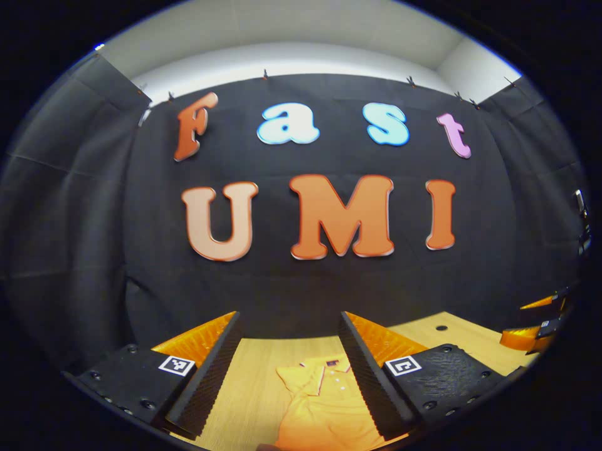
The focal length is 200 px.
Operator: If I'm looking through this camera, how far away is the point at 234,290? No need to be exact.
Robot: 27 inches
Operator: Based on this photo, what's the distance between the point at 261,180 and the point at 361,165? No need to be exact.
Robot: 15 inches
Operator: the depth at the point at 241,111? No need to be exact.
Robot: 28 inches
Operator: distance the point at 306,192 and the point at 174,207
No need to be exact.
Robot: 20 inches
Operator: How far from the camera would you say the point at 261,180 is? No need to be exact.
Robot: 27 inches
